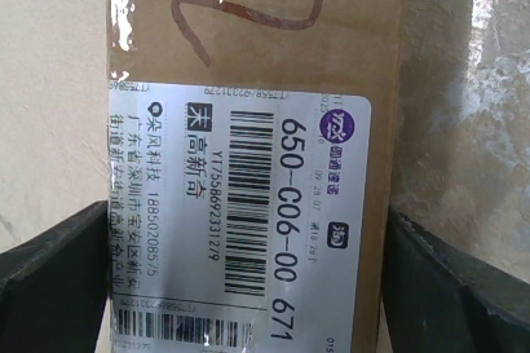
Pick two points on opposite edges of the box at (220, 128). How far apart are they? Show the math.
True size: about 6.9 cm
Edges: (110, 128), (394, 128)
Size in pixels = 394 - 110 = 284 px
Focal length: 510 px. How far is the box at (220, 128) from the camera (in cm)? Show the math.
Depth = focal length * true size / size in pixels = 510 * 6.9 / 284 = 12.4 cm
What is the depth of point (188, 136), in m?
0.124
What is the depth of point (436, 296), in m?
0.094
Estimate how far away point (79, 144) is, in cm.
26.1
